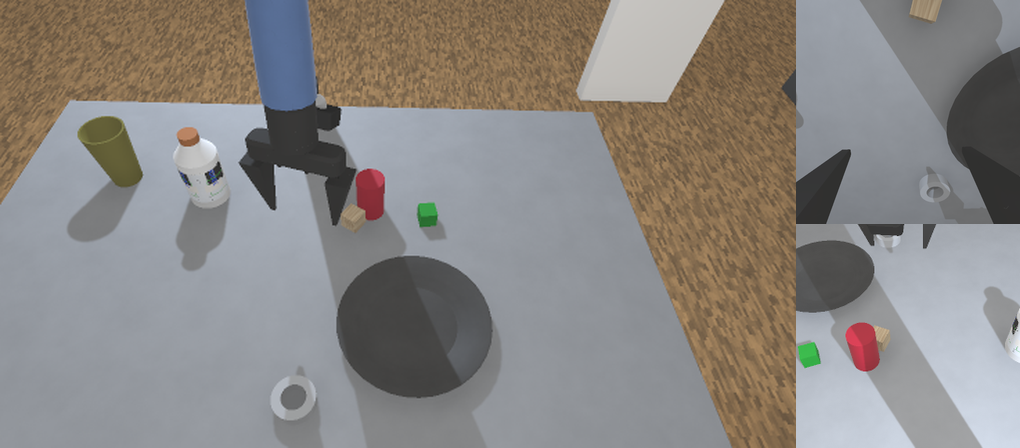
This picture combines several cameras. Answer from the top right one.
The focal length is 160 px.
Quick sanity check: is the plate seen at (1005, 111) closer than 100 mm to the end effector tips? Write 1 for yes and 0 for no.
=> 0
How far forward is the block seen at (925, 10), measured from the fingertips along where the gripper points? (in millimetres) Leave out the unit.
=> 95
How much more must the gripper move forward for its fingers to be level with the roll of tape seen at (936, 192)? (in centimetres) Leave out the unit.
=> 13.7
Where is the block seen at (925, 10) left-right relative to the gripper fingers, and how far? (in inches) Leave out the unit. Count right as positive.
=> +0.8
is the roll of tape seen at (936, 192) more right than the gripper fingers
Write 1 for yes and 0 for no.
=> 1
